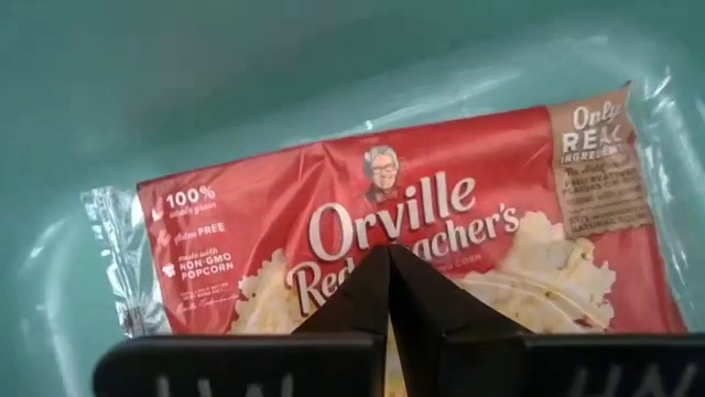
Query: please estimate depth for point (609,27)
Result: It's 11.5 cm away.
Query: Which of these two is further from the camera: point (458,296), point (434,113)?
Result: Point (434,113) is more distant.
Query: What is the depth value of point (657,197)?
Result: Estimated at 11.5 cm.
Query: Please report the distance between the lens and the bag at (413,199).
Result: The depth is 11.4 cm.
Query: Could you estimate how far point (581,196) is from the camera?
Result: About 11.5 cm from the camera.
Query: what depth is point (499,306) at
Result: Somewhere near 11.2 cm.
